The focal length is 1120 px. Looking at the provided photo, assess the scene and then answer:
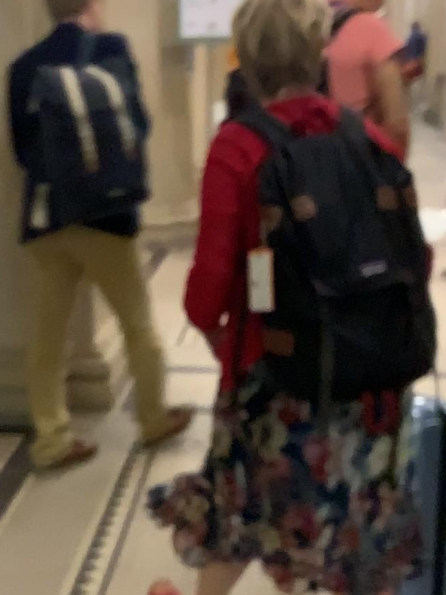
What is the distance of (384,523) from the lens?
225cm

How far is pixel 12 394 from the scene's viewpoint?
4.41m

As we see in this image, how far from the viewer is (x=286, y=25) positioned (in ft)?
7.18

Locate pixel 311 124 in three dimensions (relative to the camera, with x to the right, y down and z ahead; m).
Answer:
(0.17, -0.32, 2.17)

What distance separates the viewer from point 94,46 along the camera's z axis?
146 inches

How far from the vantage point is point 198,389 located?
14.7 feet

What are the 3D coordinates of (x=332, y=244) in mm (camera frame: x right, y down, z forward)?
(194, -93, 2032)

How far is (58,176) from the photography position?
367cm

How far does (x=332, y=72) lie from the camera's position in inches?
139

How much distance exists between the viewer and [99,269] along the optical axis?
3853mm

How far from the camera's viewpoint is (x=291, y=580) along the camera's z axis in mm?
2250

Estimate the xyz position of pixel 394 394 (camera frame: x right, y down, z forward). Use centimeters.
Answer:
(31, 18, 206)
